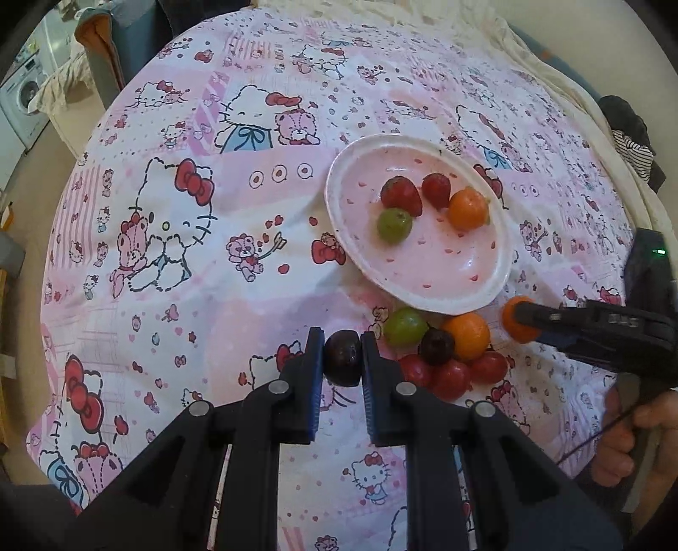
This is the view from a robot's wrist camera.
Say the depth of the point at (440, 65). Use meters. Round it. Reply in plain English. Answer: From where the picture was taken, the point at (440, 65) is about 0.39 m away.
Quick check: how far is the printed cloth seen at (170, 263) from the dark round fruit seen at (343, 358)? Use meters. Round it. Reply in plain English. Answer: Taking depth into account, the printed cloth seen at (170, 263) and the dark round fruit seen at (343, 358) are 0.16 m apart.
Guess how far the printed cloth seen at (170, 263) is from the lens. Use meters. Round it. Reply in plain English. Answer: The camera sees the printed cloth seen at (170, 263) at a depth of 0.17 m.
The point at (371, 396): less than 0.033 m from camera? (yes/no) Answer: no
Using depth, how far is the orange seen at (518, 325) from the point at (507, 254)? Use meters. Round it. Reply in plain English. Answer: Measured point to point, the orange seen at (518, 325) and the point at (507, 254) are 0.09 m apart.
Quick one: the point at (336, 344) or the plate seen at (339, 212), which is farther out from the camera? Reply in plain English. Answer: Looking at the plate seen at (339, 212) and the point at (336, 344), the one further back is the plate seen at (339, 212).
How much distance separates the camera from the orange seen at (518, 325)? Use meters. Round it. Reply in plain English. Answer: The distance between the lens and the orange seen at (518, 325) is 0.17 m.
